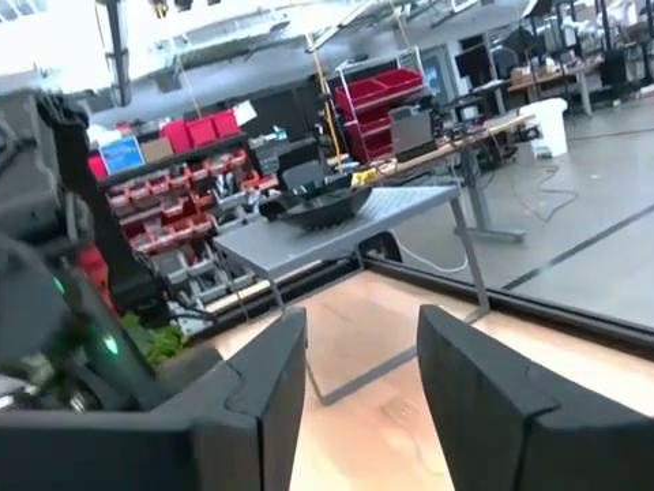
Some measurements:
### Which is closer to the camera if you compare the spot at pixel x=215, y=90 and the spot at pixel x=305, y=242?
The spot at pixel x=305, y=242.

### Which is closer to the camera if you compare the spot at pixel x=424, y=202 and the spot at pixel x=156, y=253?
The spot at pixel x=424, y=202.

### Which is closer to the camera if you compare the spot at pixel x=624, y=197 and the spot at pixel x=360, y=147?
The spot at pixel x=624, y=197.

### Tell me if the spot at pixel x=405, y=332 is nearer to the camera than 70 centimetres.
Yep.

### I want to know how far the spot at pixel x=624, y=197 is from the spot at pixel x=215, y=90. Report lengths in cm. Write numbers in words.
Three hundred seventy-three centimetres.

